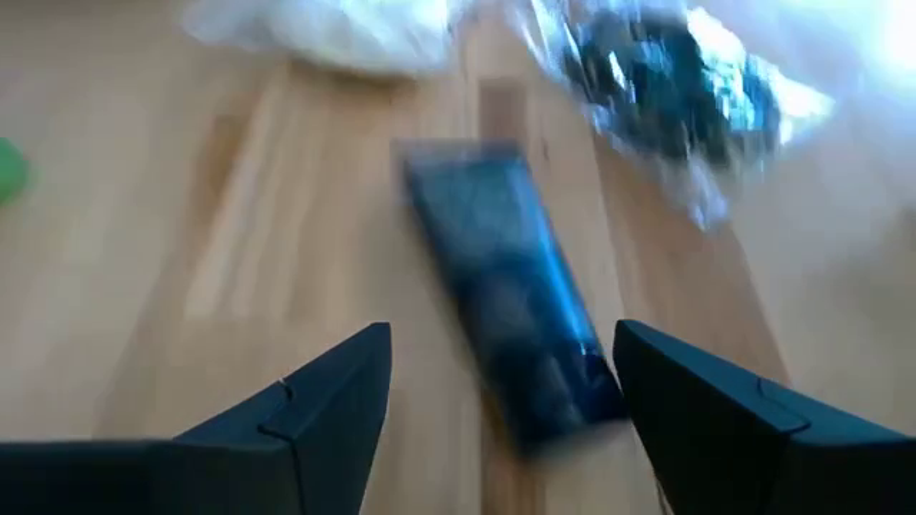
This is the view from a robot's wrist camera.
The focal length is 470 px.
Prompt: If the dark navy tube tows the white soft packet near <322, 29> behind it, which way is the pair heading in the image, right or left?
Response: right

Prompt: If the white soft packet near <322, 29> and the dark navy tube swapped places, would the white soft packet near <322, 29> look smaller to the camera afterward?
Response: no

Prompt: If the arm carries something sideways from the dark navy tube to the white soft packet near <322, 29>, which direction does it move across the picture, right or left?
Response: left

